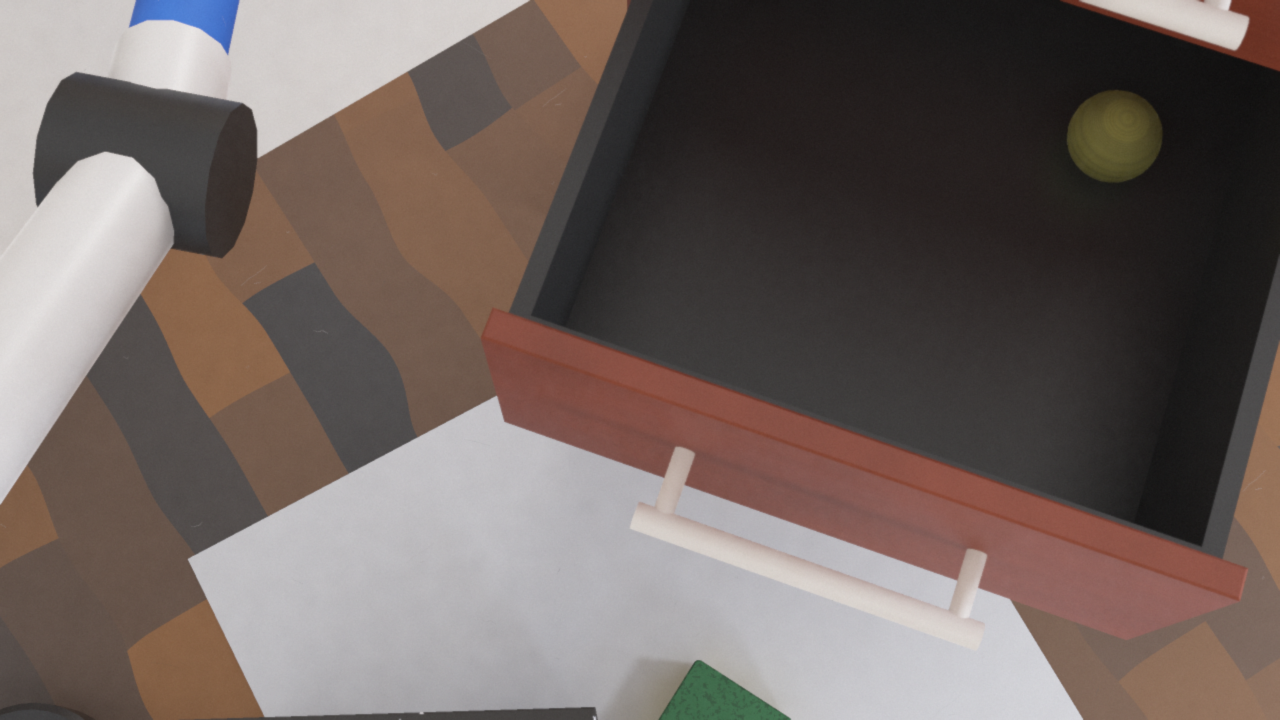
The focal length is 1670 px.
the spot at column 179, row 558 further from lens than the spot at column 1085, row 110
Yep
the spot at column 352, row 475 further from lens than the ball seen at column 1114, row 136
Yep
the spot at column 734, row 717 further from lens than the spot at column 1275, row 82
Yep
